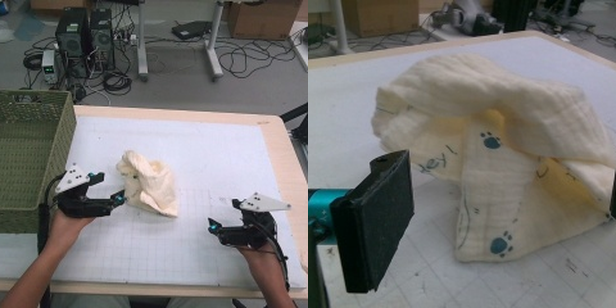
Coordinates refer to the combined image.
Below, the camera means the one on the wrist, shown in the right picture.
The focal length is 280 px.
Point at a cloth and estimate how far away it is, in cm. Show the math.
Position in the image: (501, 167)
Opposite edges: (441, 56), (562, 238)
Size in the image = √((562 − 441)² + (238 − 56)²) = 219 px
Real size ≈ 14.5 cm
Distance = focal length × real size ÷ size in the image = 280 × 14.5 ÷ 219 = 18.5 cm
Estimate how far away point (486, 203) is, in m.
0.17
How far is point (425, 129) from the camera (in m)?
0.18
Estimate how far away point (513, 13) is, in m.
1.32
